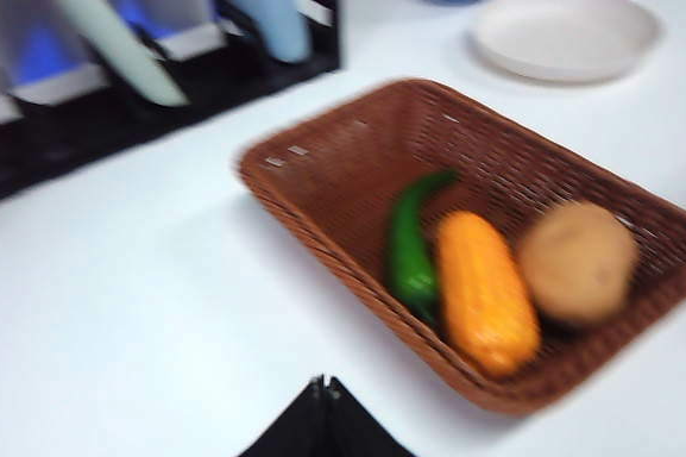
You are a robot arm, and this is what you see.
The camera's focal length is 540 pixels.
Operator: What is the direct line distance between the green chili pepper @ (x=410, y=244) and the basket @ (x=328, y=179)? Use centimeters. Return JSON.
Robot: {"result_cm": 12.3}
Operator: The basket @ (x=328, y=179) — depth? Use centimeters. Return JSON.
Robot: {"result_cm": 45.2}
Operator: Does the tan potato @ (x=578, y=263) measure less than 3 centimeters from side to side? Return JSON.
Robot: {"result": false}
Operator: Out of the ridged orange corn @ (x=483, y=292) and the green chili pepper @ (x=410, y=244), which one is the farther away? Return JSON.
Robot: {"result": "green chili pepper"}
